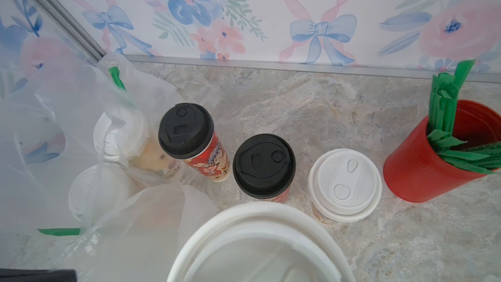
Measured across, the white lid at [343, 178] comes to 0.089 meters.
Comparing how far the white lid at [343, 178] and the white-lidded cup at [119, 186] are from the camera, the nearer is the white lid.
Relative to the camera, the black-lidded cup at [263, 162] sits at a depth of 0.299 meters.
